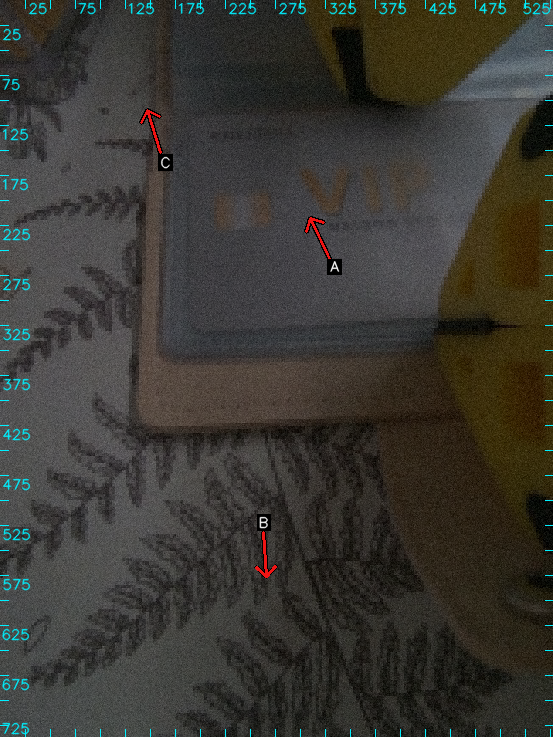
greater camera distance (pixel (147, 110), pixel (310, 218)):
pixel (147, 110)
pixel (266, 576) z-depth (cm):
8.5
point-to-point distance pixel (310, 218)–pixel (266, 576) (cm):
6.5
